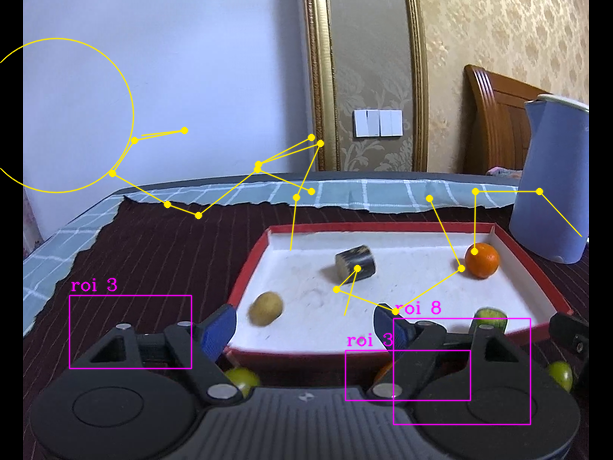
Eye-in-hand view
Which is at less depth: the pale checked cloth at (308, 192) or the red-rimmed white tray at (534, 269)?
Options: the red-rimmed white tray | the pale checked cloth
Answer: the red-rimmed white tray
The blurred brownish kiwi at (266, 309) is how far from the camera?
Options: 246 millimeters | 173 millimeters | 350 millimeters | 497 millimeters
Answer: 246 millimeters
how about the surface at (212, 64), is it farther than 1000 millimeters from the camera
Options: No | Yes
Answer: No
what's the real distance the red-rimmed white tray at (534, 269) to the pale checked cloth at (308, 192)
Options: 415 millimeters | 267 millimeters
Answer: 415 millimeters
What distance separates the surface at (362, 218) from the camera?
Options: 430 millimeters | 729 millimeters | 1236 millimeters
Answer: 430 millimeters
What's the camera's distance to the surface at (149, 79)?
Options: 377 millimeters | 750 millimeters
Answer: 750 millimeters
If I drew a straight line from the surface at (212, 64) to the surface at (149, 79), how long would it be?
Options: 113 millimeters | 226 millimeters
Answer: 226 millimeters
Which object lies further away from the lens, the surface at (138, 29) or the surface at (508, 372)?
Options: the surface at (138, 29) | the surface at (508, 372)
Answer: the surface at (138, 29)
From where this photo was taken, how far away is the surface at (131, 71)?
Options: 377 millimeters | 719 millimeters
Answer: 719 millimeters
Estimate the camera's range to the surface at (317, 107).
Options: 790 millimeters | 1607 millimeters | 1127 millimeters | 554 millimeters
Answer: 790 millimeters
